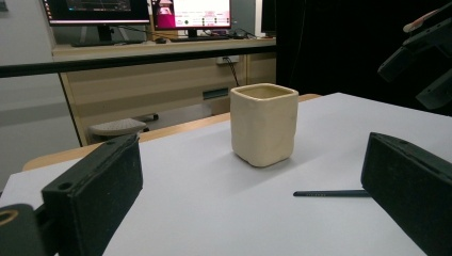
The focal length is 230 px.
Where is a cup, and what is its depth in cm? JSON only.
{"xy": [263, 125], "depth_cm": 31.2}
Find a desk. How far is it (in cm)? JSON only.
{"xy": [161, 82], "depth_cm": 145.9}
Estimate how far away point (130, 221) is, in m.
0.256
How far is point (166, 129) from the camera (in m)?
0.541
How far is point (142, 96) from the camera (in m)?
1.432
